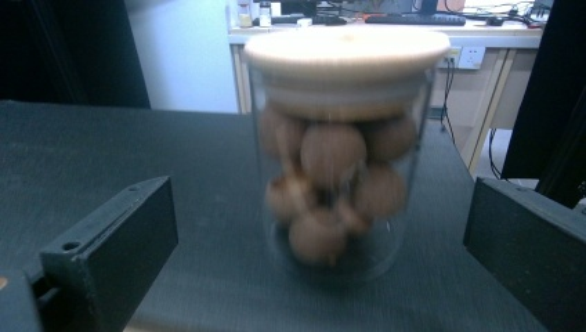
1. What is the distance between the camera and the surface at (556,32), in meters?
0.964
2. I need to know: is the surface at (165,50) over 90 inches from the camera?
no
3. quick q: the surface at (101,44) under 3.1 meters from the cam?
yes
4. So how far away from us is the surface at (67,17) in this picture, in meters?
1.234
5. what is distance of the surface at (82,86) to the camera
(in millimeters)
1383
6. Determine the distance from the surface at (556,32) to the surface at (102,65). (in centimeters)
175.8
